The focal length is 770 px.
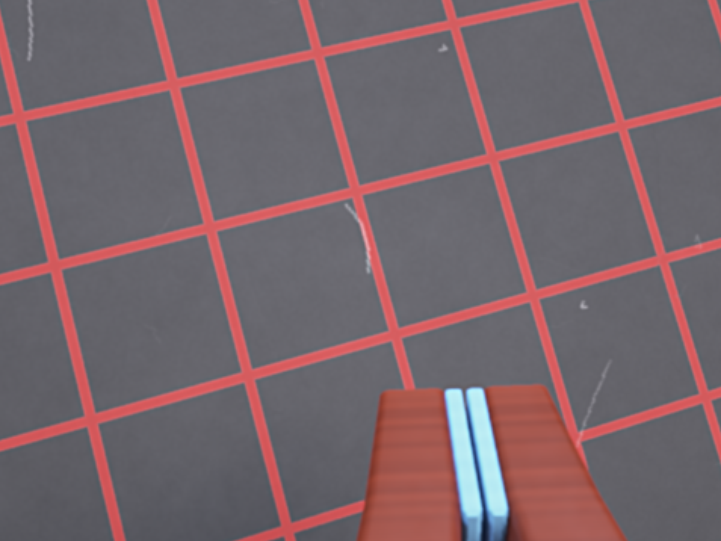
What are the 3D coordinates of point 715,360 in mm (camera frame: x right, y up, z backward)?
(62, -16, -136)

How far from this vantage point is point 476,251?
13.2cm

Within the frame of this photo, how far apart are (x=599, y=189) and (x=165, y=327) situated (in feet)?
0.256

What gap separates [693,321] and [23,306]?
11.2cm

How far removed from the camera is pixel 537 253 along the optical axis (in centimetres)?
13.3

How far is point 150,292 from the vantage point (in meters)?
0.125

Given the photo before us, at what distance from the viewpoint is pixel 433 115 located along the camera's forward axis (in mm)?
133

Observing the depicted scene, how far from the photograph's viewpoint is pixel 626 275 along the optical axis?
13.5 cm

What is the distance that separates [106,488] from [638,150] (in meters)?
0.106

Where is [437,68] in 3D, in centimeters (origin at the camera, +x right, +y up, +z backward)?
(1.4, 3.5, -13.4)

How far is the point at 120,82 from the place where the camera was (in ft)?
0.417

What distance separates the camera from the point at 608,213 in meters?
0.136

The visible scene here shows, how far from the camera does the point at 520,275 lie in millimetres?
133

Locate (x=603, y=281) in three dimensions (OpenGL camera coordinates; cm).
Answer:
(4.3, -0.2, -13.4)

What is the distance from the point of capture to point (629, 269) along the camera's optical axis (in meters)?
0.135
